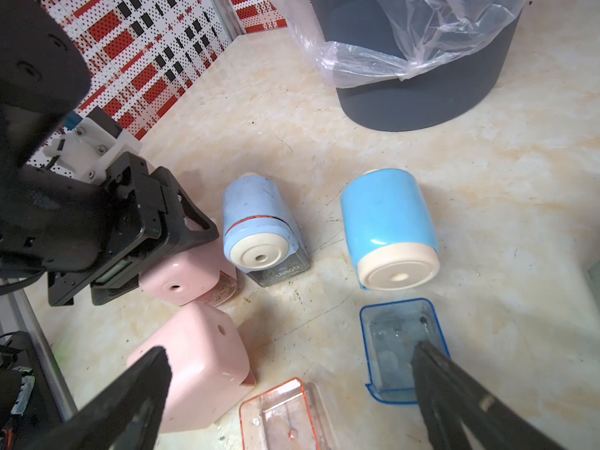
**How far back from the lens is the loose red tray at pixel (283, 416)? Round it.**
approx. 20 centimetres

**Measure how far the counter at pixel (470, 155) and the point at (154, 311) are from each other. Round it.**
approx. 38 centimetres

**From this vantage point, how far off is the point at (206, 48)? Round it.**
approx. 67 centimetres

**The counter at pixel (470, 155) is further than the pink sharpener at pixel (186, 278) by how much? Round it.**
approx. 6 centimetres

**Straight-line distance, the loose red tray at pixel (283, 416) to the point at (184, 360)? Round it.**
approx. 9 centimetres

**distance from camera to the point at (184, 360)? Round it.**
approx. 16 centimetres

